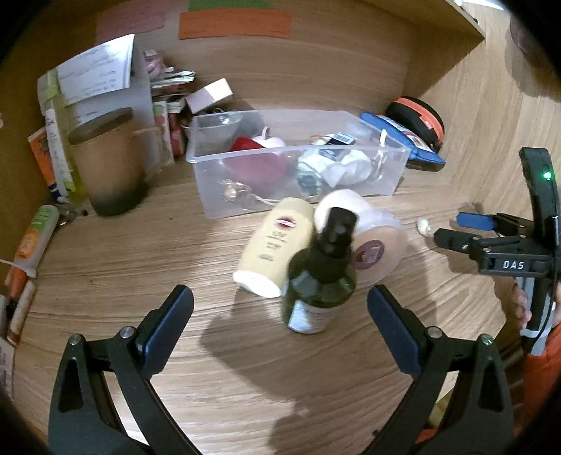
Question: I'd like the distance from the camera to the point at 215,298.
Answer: 15.3 cm

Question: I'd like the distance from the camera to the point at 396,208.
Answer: 26.0 cm

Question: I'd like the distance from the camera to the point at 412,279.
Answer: 17.5 cm

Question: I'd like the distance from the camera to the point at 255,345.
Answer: 12.9 cm

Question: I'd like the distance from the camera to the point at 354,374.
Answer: 11.4 cm

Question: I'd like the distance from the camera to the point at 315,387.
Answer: 10.8 cm

